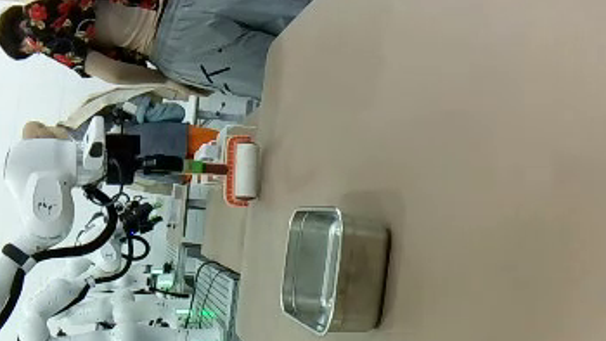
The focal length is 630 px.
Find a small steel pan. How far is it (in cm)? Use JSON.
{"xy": [338, 267], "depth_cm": 57.8}
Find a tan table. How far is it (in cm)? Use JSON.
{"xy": [587, 146], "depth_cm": 35.0}
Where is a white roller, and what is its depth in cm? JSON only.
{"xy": [243, 168], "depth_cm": 116.1}
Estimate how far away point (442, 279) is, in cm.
50.9
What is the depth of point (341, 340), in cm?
70.5
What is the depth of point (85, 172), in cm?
103.6
